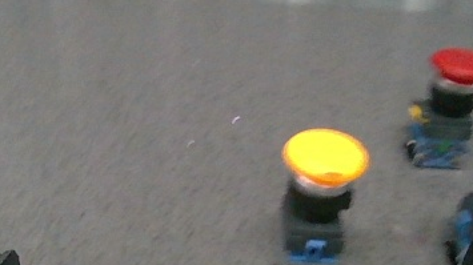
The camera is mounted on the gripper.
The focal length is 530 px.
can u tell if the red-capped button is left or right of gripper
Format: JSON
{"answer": "right"}
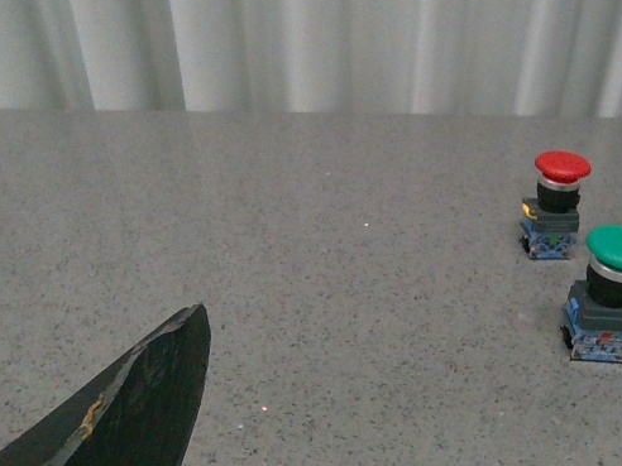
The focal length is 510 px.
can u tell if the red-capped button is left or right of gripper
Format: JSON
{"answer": "right"}
